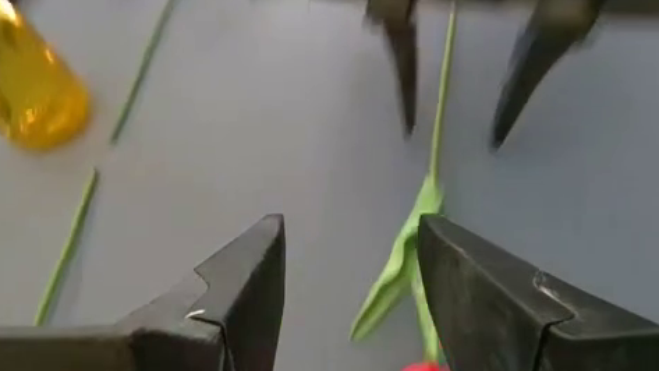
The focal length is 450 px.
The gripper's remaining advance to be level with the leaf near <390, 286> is 4.3 in.
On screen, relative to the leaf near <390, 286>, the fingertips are higher.
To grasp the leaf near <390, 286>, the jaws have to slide right.
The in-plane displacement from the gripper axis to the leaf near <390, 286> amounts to 1.3 in right and 3.7 in down.
